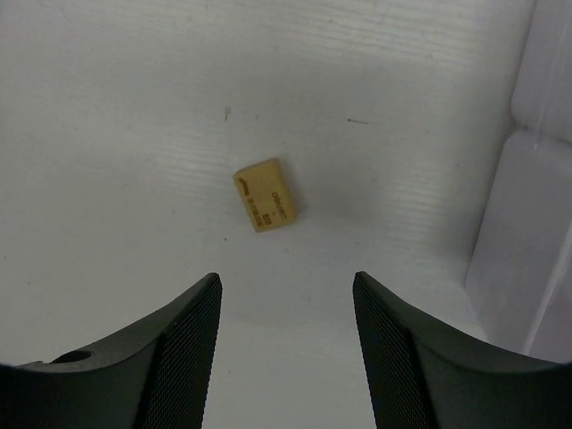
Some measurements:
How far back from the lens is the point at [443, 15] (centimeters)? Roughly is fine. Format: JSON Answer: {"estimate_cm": 17}
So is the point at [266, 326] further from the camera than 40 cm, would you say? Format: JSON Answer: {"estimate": false}
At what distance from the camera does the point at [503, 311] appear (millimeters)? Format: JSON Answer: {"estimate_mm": 158}
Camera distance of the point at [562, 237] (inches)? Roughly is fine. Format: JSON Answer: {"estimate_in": 5}
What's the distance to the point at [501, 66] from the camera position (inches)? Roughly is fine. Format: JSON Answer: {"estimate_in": 7}
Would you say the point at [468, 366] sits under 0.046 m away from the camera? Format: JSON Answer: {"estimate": false}
